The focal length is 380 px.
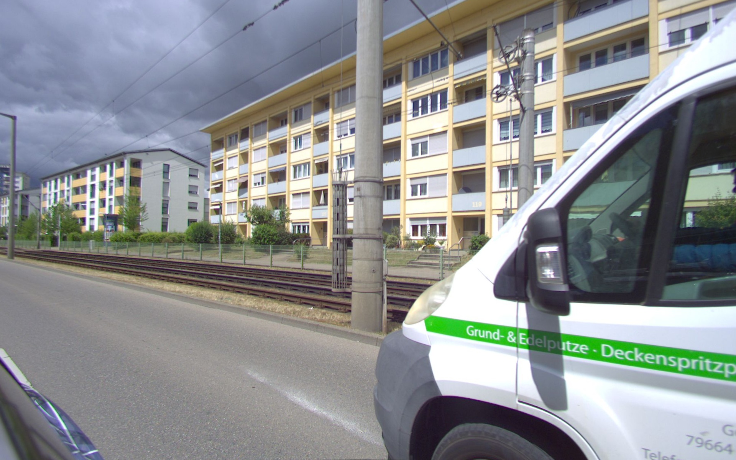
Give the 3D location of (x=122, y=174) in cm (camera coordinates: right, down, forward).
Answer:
(-3514, -765, 5617)

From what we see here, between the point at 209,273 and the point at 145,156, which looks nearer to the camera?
the point at 209,273

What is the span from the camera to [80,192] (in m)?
71.1

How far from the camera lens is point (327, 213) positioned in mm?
31433

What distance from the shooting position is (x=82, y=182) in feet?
220

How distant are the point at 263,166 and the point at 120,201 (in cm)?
3280

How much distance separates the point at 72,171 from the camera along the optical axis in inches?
2759

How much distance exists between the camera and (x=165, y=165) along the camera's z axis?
60.1 metres

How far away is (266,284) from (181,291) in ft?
10.8

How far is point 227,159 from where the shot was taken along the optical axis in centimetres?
4590

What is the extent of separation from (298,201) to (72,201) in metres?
58.8

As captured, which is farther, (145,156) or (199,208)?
(199,208)

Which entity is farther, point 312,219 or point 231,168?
point 231,168

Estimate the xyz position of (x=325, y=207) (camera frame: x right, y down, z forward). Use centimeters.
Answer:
(-305, -169, 3178)

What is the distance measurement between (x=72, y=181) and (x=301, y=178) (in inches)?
2329

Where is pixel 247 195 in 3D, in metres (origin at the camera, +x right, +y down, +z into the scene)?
(-12.52, -3.47, 41.54)

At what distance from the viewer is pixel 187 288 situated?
1129cm

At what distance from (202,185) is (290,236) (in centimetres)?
4006

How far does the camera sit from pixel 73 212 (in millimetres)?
65790

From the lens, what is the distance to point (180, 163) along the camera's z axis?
61.7 meters

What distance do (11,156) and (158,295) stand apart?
26.3 meters

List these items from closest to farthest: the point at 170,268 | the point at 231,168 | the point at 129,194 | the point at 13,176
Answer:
the point at 170,268, the point at 13,176, the point at 231,168, the point at 129,194

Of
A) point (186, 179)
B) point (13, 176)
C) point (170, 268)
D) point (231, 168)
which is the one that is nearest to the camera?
point (170, 268)
